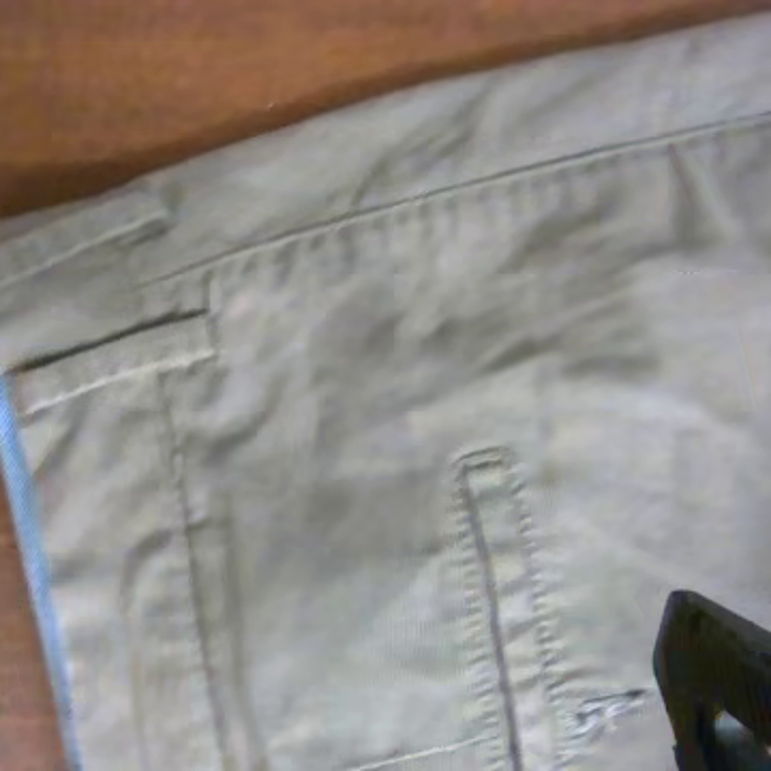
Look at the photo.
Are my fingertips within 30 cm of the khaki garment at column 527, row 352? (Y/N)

Y

